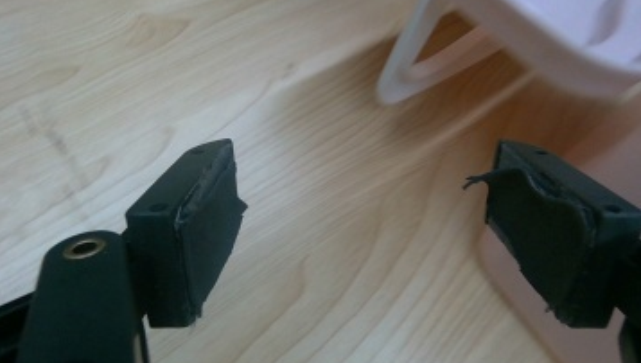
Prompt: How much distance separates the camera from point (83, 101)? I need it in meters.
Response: approximately 0.203 m

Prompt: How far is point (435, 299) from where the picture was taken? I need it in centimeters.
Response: approximately 19.6 cm

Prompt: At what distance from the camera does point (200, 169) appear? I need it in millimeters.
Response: approximately 87 mm

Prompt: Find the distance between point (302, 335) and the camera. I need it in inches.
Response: approximately 7.0 in

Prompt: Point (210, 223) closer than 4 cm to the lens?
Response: no

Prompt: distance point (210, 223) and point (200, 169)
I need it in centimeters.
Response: approximately 1.2 cm

